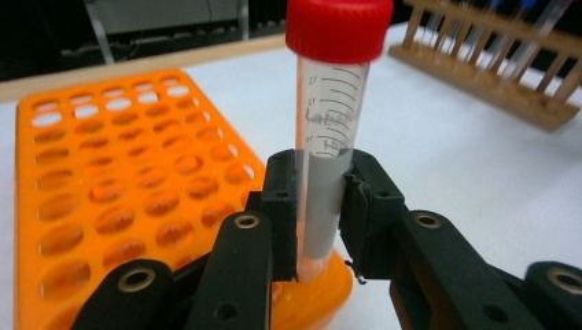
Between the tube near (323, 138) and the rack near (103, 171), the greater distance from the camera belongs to the rack.
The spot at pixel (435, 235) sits 6.7 centimetres from the camera.
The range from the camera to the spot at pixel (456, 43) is 43.0 centimetres.
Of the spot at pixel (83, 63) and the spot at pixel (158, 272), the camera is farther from the spot at pixel (83, 63).
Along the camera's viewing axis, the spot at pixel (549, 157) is 29.5 centimetres out.
